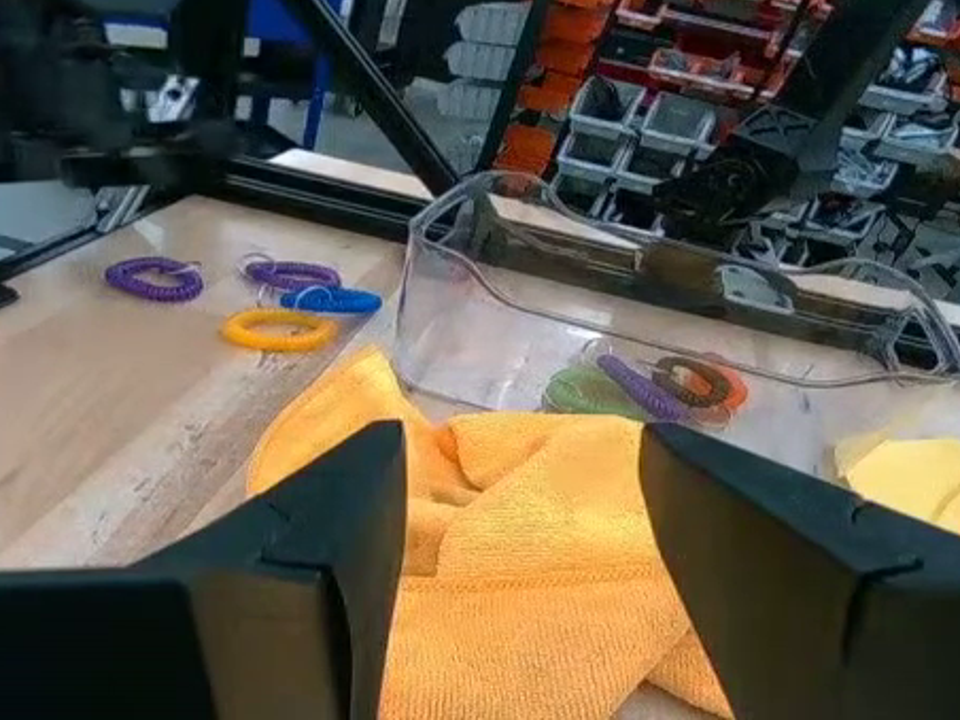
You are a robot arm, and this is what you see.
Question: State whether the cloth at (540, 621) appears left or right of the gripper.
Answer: right

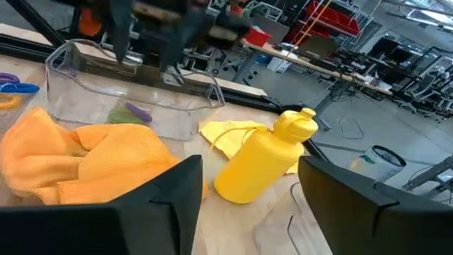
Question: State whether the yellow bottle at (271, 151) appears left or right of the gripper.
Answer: right

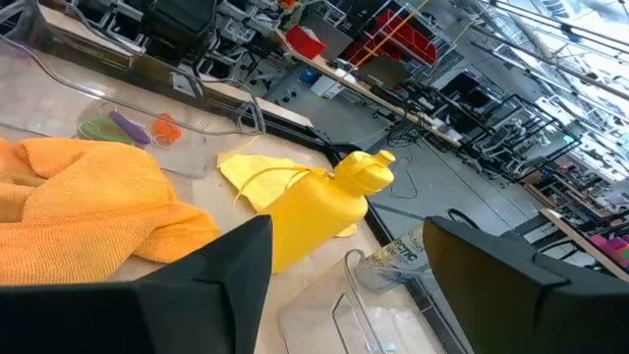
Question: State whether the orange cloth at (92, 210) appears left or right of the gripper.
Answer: left

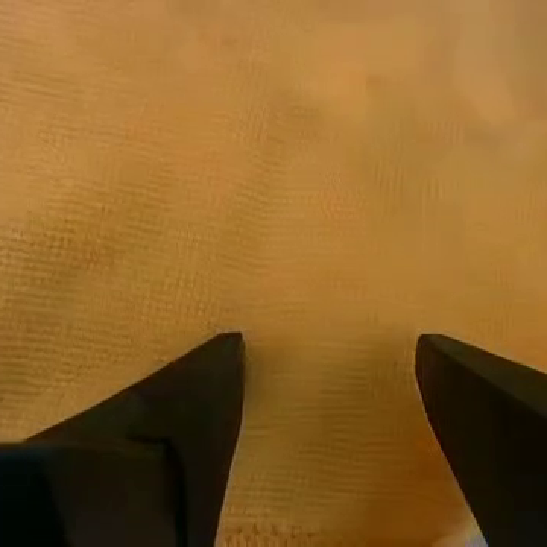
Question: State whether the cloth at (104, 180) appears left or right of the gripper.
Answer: left

